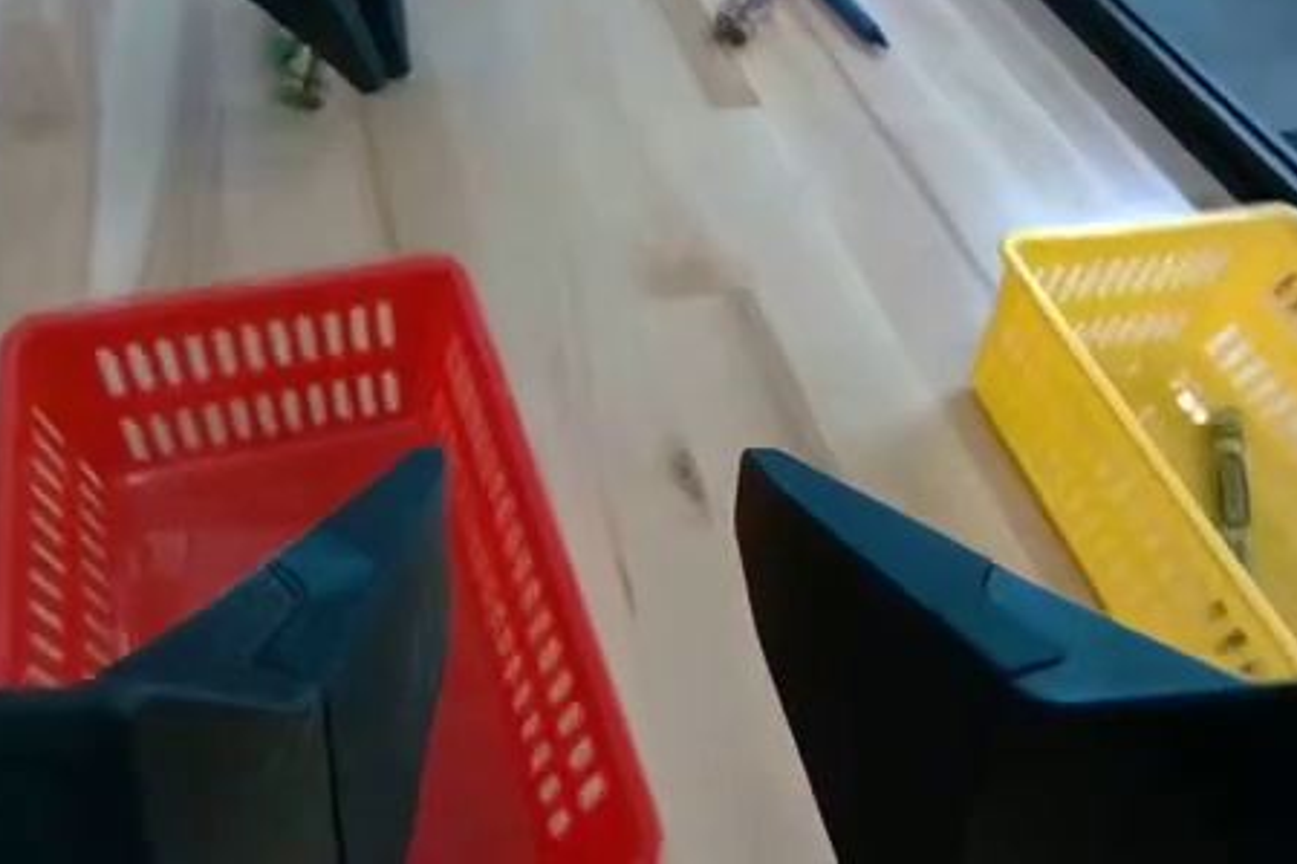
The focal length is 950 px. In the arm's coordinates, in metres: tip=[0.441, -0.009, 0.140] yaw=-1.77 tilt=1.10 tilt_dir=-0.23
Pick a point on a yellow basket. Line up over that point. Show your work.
Yellow basket: pixel (1174, 319)
Where the gripper would land: (537, 810)
Gap right in the image ≈ 0.213 m
Gap up in the image ≈ 0.155 m
Image right, in the arm's axes = (cos(yaw), sin(yaw)) = (cos(-1.77), sin(-1.77)) = (-0.198, -0.980)
Image up, in the arm's axes = (-sin(yaw), cos(yaw)) = (0.980, -0.198)
Move = gap right × image right + gap up × image up = 0.213 × (-0.198, -0.980) + 0.155 × (0.980, -0.198) = (0.110, -0.239) m
New position = tip + move = (0.441, -0.009) + (0.110, -0.239) = (0.551, -0.248) m
Length of the move = √(0.110² + (-0.239)²) = 0.263 m
Lined up to begin with (within 0.02 m)? 0.263 ≥ 0.02, so no
